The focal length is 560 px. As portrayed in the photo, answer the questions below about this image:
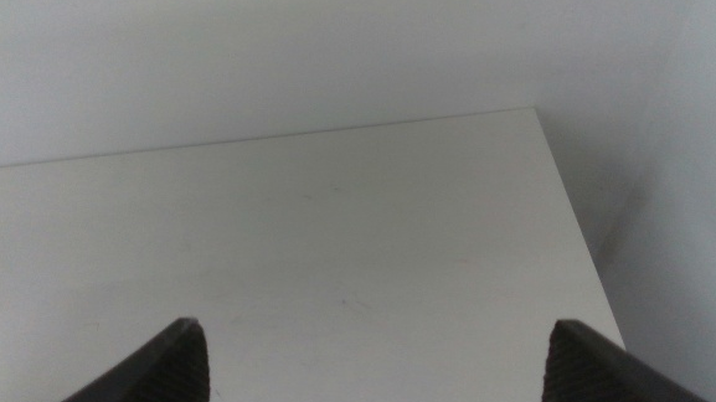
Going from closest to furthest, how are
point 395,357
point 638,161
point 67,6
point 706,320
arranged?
point 395,357 → point 67,6 → point 706,320 → point 638,161

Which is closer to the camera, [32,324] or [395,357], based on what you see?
[395,357]

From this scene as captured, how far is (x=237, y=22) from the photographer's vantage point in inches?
21.12

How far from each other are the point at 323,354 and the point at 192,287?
14.6 cm

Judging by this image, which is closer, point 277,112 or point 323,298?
point 323,298

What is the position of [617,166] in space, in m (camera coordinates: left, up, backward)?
(-0.333, 0.044, -0.731)

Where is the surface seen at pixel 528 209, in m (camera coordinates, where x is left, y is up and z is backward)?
(-0.169, -0.008, -0.563)

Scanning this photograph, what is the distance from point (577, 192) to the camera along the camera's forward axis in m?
0.78

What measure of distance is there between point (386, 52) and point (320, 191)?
158 millimetres

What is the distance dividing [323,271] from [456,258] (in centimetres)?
12.7

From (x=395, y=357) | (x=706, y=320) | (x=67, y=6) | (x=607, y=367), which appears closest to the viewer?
(x=607, y=367)

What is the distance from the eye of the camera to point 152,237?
57.5 cm

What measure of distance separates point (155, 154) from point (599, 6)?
49.4 cm

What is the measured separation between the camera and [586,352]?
0.10m

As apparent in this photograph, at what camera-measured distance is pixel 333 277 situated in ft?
1.75

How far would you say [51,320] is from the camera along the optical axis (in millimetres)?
527

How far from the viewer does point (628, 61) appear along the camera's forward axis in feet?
1.98

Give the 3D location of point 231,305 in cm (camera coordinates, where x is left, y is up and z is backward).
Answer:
(11.9, -9.8, -52.4)

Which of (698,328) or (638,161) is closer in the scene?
(698,328)

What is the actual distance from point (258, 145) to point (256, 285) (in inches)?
7.14

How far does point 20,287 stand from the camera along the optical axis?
550 mm

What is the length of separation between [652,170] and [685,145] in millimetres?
76

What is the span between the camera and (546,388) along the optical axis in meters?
0.12
